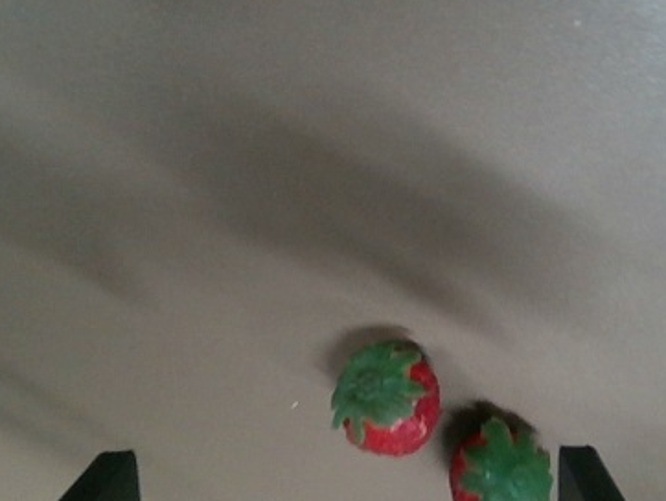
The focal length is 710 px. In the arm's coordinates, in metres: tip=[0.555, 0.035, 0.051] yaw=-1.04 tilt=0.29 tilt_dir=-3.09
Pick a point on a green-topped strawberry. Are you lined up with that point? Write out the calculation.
Green-topped strawberry: at (387, 385)
Going straight down, the gripper lands at: (382, 357)
Gap right in the picture ≈ 0.002 m
Gap up in the picture ≈ -0.005 m
Picture right, in the arm's axes = (cos(yaw), sin(yaw)) = (cos(-1.04), sin(-1.04)) = (0.506, -0.862)
Picture up, in the arm's axes = (-sin(yaw), cos(yaw)) = (0.862, 0.506)
Move = gap right × picture right + gap up × picture up = 0.002 × (0.506, -0.862) + (-0.005) × (0.862, 0.506) = (-0.003, -0.004) m
Goal = tip + move = (0.555, 0.035) + (-0.003, -0.004) = (0.552, 0.031) m
Length of the move = √((-0.003)² + (-0.004)²) = 0.005 m
Lined up (within 0.02 m)? 0.005 < 0.02, so yes
